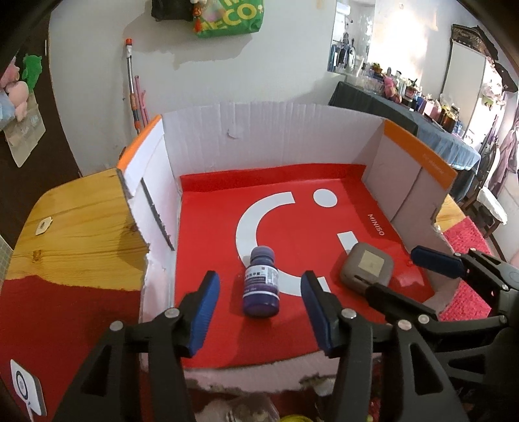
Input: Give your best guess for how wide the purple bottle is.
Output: approximately 1.0in
